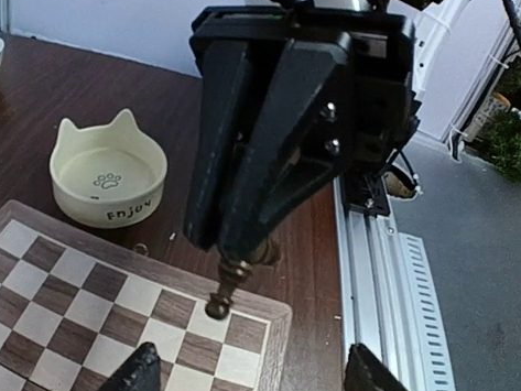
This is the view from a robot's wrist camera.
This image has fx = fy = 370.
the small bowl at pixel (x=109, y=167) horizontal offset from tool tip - 16.4cm to the left.
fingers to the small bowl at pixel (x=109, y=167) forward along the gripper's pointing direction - 30.2cm.
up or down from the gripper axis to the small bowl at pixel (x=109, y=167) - Down.
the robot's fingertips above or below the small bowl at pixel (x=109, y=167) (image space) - Below.
